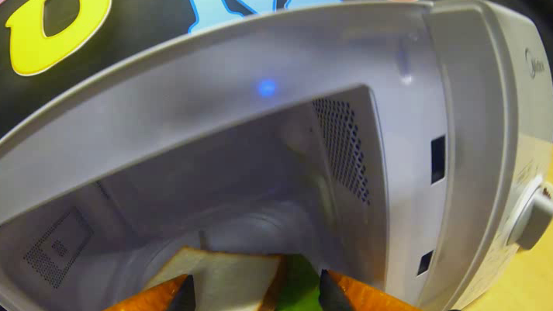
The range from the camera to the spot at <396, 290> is 5 inches.
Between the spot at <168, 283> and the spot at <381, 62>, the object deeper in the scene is the spot at <168, 283>.
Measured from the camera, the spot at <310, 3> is 17 inches away.
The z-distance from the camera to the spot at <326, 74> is 3 inches.
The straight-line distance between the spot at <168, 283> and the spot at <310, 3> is 22 inches.
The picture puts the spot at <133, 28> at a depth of 14 inches.
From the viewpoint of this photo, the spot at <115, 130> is 2 inches away.
